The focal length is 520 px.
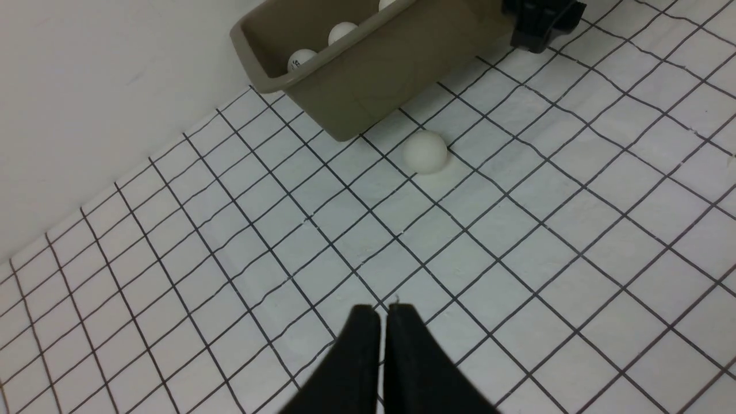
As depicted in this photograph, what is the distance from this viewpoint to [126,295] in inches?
20.23

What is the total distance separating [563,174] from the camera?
1.447ft

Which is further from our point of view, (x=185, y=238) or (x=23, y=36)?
(x=185, y=238)

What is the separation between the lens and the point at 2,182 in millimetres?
524

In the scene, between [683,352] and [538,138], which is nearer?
[683,352]

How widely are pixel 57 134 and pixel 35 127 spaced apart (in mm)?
21

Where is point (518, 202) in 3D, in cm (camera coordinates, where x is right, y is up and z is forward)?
(12.5, 1.0, 44.0)

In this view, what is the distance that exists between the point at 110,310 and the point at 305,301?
207 mm

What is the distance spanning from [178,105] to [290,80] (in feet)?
0.837

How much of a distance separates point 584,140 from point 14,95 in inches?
20.19

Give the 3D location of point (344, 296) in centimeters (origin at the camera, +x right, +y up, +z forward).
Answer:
(-2.2, -7.1, 44.5)

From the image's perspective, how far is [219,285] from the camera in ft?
1.603

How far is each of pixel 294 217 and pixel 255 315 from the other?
99 millimetres

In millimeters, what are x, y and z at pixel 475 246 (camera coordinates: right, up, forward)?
(87, -28, 432)

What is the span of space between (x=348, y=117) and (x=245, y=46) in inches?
4.65

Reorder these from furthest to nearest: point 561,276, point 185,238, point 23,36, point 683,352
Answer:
point 185,238, point 23,36, point 561,276, point 683,352

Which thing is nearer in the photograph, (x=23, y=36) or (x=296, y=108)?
(x=23, y=36)

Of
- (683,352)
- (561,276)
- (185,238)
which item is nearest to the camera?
(683,352)

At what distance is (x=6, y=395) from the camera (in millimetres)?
498

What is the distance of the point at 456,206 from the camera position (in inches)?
17.93

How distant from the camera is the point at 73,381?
48.3 centimetres

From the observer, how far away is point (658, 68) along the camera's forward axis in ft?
1.521

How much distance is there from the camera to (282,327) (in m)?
0.448
